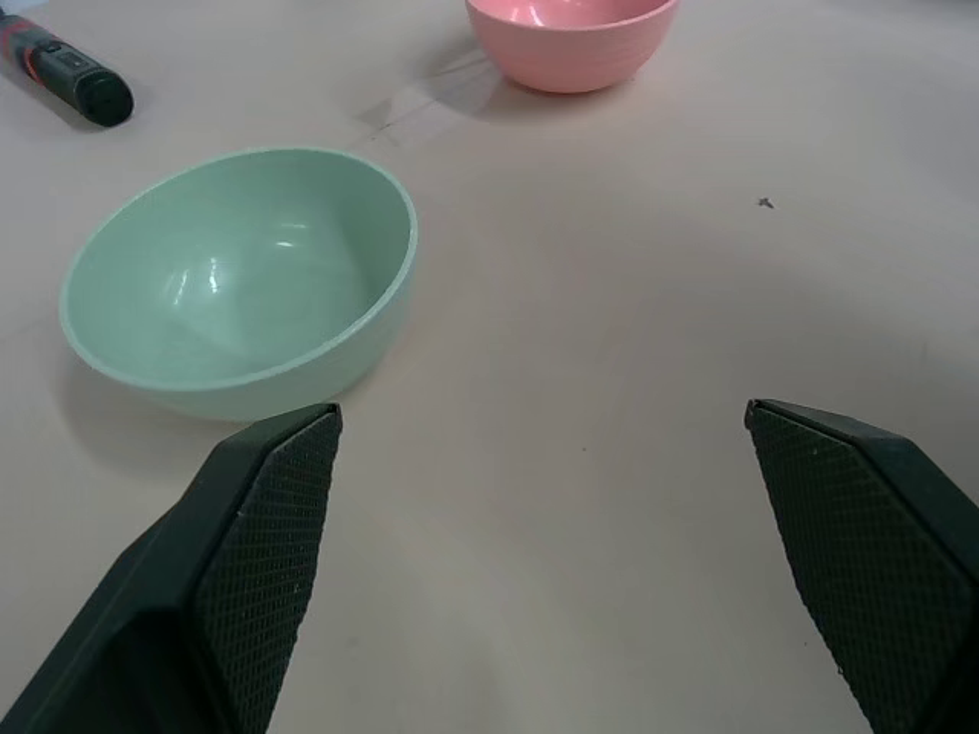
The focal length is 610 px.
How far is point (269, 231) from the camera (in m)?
0.289
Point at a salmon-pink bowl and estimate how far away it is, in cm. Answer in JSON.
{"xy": [566, 46], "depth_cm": 33.6}
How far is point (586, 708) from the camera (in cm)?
17.2
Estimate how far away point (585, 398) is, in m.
0.242
